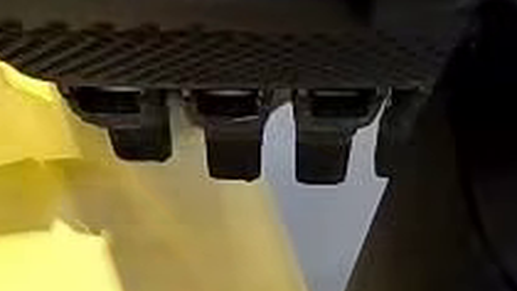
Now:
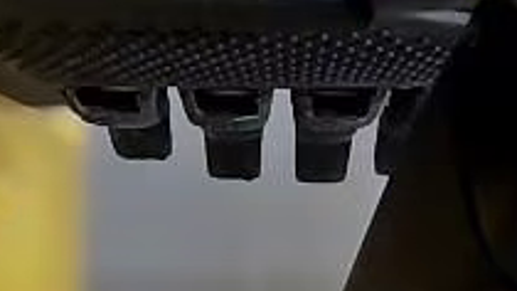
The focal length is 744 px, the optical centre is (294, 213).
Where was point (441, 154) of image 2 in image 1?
on the gripper
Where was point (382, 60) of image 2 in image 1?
on the gripper
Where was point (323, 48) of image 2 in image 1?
on the gripper
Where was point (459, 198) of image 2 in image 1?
on the gripper
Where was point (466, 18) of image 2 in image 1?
on the gripper
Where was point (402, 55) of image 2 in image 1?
on the gripper
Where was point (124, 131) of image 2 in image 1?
on the gripper
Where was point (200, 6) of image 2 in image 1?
on the gripper
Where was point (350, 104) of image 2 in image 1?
on the gripper
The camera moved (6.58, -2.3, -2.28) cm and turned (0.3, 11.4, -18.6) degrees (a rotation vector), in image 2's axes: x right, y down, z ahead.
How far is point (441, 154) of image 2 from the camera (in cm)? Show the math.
Same point in image 1: it moves with the camera, so can't triangulate
Estimated depth ≈ 6.0 cm
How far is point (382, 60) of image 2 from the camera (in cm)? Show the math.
Same point in image 1: it moves with the camera, so can't triangulate
Estimated depth ≈ 7.6 cm
